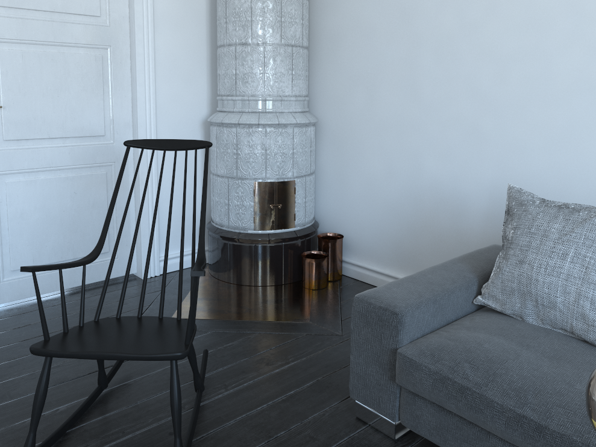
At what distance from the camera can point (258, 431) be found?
202 cm

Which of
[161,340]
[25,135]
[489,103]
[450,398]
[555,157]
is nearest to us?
[450,398]

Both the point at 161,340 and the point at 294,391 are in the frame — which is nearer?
the point at 161,340

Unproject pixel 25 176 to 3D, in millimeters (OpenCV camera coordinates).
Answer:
(-1544, -265, 3003)

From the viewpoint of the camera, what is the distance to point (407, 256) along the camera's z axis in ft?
10.6

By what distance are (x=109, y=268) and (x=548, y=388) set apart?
5.27 feet

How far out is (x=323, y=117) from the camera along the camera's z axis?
3560 mm

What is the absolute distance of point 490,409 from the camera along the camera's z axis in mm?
1597

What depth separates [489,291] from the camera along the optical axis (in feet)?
6.82

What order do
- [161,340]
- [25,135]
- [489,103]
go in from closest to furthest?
[161,340] < [489,103] < [25,135]

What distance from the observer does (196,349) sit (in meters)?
2.61

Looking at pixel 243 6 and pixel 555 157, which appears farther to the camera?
pixel 243 6

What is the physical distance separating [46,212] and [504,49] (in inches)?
105

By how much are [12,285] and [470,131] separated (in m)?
2.68

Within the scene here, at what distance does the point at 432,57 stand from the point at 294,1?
3.08 ft

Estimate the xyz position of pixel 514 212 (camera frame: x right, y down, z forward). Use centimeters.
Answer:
(85, -4, 208)

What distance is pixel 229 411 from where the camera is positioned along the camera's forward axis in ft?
7.01

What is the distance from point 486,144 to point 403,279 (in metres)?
1.03

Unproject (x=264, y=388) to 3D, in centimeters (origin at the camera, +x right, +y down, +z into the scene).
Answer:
(-14, 68, 229)

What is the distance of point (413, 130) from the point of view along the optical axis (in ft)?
9.96

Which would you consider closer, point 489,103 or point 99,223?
point 489,103

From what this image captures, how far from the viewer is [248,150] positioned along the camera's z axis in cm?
324

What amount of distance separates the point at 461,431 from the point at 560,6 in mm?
1859
